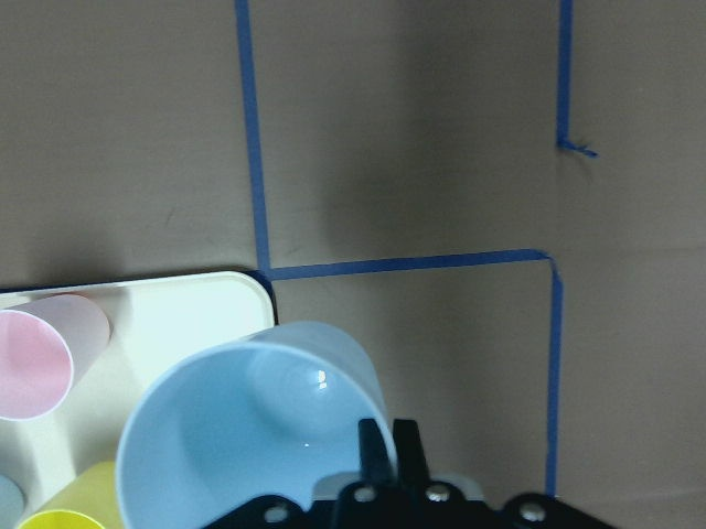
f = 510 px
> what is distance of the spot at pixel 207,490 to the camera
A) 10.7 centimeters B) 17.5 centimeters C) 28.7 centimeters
B) 17.5 centimeters
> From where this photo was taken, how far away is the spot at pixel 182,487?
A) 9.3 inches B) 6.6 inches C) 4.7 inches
B) 6.6 inches
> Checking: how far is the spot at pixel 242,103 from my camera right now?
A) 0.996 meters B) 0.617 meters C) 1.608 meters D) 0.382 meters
D) 0.382 meters
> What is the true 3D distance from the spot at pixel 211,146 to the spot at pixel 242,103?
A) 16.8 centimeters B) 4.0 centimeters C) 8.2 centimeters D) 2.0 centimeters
B) 4.0 centimeters
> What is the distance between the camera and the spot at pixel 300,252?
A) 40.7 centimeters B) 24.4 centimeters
A) 40.7 centimeters
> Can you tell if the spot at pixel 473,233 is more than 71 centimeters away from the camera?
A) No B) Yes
A) No
